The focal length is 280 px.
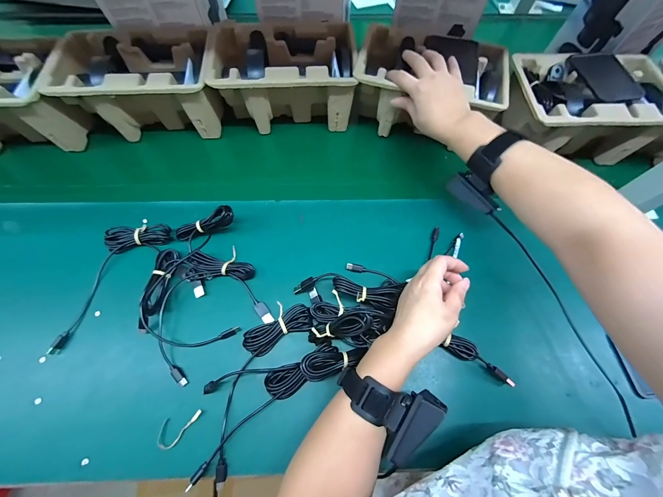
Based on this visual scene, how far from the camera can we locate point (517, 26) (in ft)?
2.265

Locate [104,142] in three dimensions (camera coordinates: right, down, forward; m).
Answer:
(-0.400, -0.187, 0.500)

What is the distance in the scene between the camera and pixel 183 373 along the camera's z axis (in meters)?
0.342

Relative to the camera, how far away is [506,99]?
15.94 inches

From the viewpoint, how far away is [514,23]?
0.685m

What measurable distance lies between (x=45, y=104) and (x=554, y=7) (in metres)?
1.050

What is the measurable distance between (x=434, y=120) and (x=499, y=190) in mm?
127

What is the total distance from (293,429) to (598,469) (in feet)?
0.941

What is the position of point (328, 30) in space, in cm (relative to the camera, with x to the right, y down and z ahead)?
(-0.5, -36.5, 47.4)

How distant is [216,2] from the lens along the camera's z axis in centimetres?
50.7

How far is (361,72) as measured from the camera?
41.8 centimetres

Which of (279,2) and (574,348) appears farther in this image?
(279,2)

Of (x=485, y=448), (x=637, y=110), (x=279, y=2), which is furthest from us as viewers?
(x=279, y=2)

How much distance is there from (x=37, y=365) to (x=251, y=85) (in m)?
0.456

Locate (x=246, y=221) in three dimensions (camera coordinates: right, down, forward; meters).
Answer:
(-0.127, -0.040, 0.425)

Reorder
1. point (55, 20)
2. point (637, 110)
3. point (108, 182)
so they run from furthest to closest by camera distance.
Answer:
point (55, 20) → point (108, 182) → point (637, 110)

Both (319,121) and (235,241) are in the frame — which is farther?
(319,121)

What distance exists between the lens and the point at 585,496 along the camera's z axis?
169 millimetres

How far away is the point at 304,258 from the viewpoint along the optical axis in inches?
16.59

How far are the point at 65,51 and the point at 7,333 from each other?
1.346 feet

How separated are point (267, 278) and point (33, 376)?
11.60 inches

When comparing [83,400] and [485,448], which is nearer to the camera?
[485,448]

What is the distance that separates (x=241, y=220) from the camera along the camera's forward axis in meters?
0.425
